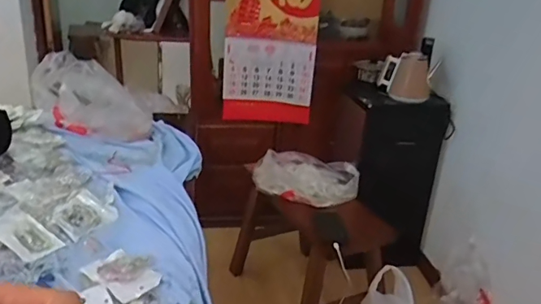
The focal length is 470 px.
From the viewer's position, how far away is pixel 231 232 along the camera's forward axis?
200.2cm

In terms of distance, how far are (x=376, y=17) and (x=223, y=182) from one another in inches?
40.06

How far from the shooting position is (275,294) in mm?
1906

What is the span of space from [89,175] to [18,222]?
21.6 centimetres

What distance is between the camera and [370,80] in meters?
1.786

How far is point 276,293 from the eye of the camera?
1908 mm

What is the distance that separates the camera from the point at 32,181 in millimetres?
961

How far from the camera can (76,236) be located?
817mm

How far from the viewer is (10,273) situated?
2.334 feet

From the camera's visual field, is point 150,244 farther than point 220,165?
No

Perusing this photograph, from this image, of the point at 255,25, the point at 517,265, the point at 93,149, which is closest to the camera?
the point at 93,149

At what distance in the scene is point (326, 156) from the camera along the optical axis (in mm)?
2015

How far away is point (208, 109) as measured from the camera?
78.07 inches

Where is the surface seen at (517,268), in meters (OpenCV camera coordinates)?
(0.804, 0.380, 1.522)

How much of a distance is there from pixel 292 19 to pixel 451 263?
1.037 m

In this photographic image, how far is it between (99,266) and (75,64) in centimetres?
78.5

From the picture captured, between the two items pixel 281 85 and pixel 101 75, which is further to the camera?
pixel 281 85

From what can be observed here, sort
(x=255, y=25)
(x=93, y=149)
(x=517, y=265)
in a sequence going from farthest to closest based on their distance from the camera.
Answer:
(x=255, y=25), (x=517, y=265), (x=93, y=149)

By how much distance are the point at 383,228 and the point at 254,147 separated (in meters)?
0.760

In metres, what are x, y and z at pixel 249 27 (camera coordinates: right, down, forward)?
(-0.081, -0.488, 1.827)

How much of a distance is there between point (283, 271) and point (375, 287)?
55.5 centimetres

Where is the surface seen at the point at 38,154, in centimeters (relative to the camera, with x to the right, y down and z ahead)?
(-53.3, 0.7, 107.3)

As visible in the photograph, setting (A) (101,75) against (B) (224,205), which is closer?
(A) (101,75)
